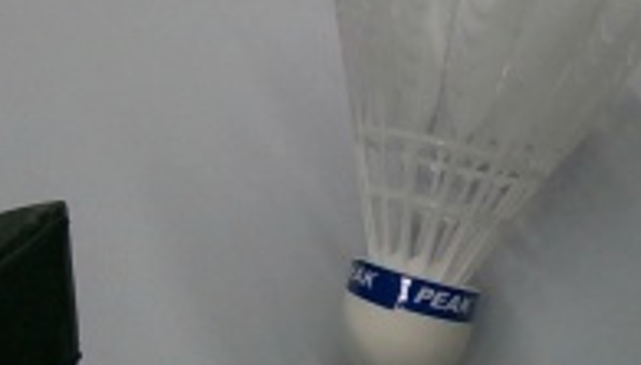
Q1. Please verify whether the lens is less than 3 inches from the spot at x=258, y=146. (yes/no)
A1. no

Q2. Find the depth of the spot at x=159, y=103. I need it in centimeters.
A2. 18 centimeters

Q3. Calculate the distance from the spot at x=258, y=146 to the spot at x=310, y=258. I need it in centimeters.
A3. 3 centimeters

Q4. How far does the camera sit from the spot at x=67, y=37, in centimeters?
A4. 19 centimeters

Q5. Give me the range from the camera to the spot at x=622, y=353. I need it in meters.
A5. 0.14 meters

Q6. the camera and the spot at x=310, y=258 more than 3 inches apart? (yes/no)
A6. yes

